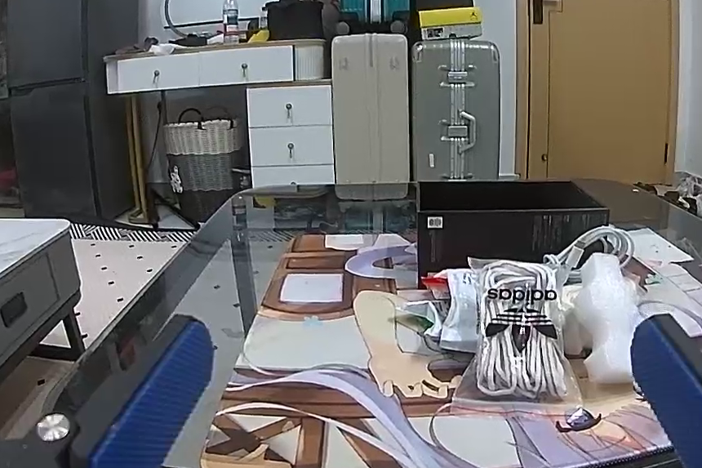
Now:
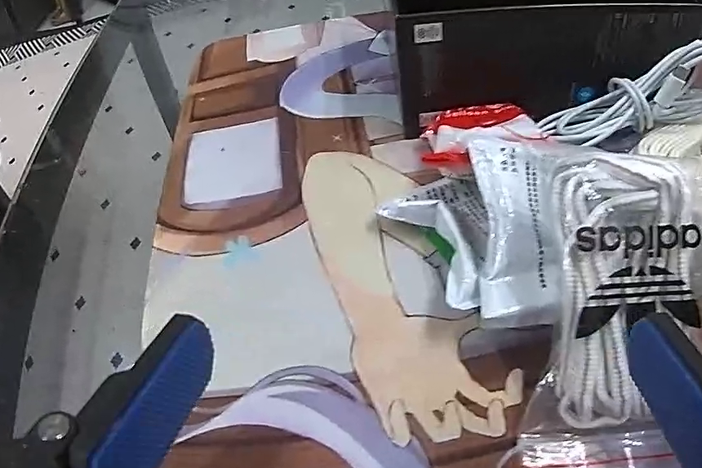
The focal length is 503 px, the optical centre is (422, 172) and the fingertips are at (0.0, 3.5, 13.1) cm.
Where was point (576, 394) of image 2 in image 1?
[484, 371]
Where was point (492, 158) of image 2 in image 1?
[459, 278]
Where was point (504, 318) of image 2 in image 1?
[452, 343]
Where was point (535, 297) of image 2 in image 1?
[471, 337]
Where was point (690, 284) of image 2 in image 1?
[551, 318]
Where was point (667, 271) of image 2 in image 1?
[537, 311]
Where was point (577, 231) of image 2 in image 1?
[488, 290]
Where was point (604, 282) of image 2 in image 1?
[500, 313]
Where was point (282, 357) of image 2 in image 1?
[327, 359]
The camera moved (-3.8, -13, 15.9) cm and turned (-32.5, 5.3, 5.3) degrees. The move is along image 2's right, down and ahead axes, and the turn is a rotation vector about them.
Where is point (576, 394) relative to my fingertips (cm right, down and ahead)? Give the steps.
Match in image 1: (484, 371)
Lens distortion: large, but it mostly cancels out here
Without the rotation = (484, 371) rotated by (32.5, -5.3, -5.3) degrees = (438, 71)
Shift in y = 71 − 394 = -323 px
Pixels from centre = 71 − 172 = -101 px
Depth = (focal length × move down − pixels from centre × move ahead) ÷ shift = (503 × (-13) − (-101) × 15.9) ÷ (-323) = (-6539 − (-1605.9)) ÷ (-323) = -4933.1 ÷ (-323) = 15.3 cm
Right of the camera ≈ 5.2 cm
Down from the camera ≈ 7.5 cm
From the fingertips = (right, down, depth) − fingertips = (5.2, 7.5, 15.3) − (0.0, 3.5, 13.1) = (5.2, 4.0, 2.2) cm
If I closed now, would that point be between the fingertips? no
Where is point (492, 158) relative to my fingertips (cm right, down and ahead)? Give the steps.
Match in image 1: (459, 278)
Lens distortion: small
Without the rotation = (459, 278) rotated by (32.5, -5.3, -5.3) degrees = (408, -19)
Shift in y = -19 − 158 = -177 px
Pixels from centre = -19 − 172 = -191 px
Depth = (focal length × move down − pixels from centre × move ahead) ÷ shift = (503 × (-13) − (-191) × 15.9) ÷ (-177) = (-6539 − (-3036.9)) ÷ (-177) = -3502.1 ÷ (-177) = 19.8 cm
Right of the camera = (x − centre x) × depth ÷ focal length = (492 − 422) × 19.8 ÷ 503 = 2.8 cm
Down from the camera = (y − centre y) × depth ÷ focal length = (158 − 172) × 19.8 ÷ 503 = -0.6 cm
From the fingertips = (right, down, depth) − fingertips = (2.8, -0.6, 19.8) − (0.0, 3.5, 13.1) = (2.8, -4.1, 6.7) cm
If I closed now, would that point be between the fingertips? no
